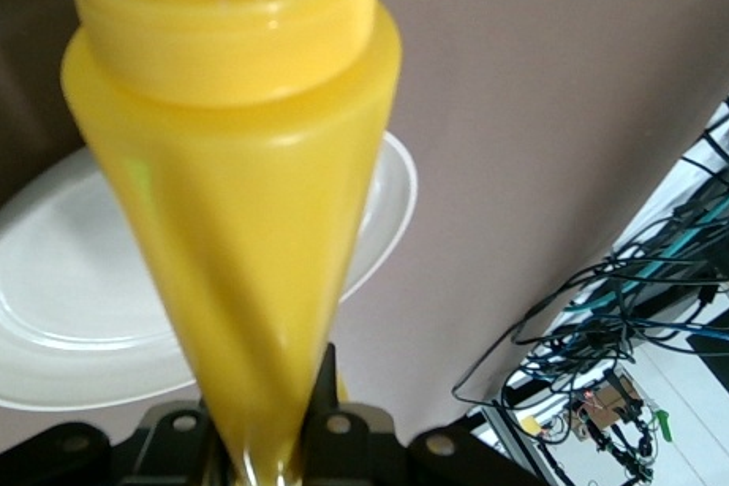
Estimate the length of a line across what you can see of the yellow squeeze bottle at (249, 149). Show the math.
True span ≈ 5.3 cm
Edge pixels: (84, 136), (375, 160)
Apparent span = √((375 − 84)² + (160 − 136)²) = 292 px
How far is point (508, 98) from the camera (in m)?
0.314
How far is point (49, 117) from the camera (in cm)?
19.0
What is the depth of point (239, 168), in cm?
9.6
